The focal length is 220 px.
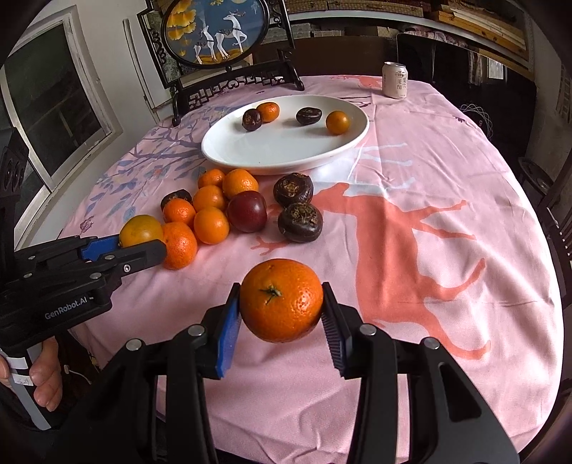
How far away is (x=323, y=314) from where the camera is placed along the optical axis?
0.10m

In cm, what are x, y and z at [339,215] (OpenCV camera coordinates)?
(5.4, -1.7, 20.7)

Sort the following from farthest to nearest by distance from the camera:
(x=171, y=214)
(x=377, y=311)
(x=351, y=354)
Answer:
(x=171, y=214), (x=377, y=311), (x=351, y=354)

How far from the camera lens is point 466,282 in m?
0.13

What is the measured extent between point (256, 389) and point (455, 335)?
14.5 cm

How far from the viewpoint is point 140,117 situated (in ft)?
3.65

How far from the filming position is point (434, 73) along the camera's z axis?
1.28 m

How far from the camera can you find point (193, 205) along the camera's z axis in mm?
226

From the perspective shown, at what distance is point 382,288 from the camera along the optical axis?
0.15m

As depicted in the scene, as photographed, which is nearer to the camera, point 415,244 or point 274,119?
point 415,244

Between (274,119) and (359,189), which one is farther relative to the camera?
(274,119)

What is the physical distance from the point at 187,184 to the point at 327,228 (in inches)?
8.40

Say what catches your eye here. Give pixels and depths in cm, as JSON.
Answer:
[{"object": "orange mandarin", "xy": [281, 300], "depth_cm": 9.2}]

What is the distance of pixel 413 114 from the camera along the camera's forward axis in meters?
0.32

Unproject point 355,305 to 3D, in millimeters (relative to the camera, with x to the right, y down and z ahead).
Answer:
(53, 54, 150)

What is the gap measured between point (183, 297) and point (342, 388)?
150 mm

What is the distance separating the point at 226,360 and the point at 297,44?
135.5cm

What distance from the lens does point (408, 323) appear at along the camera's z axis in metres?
0.13
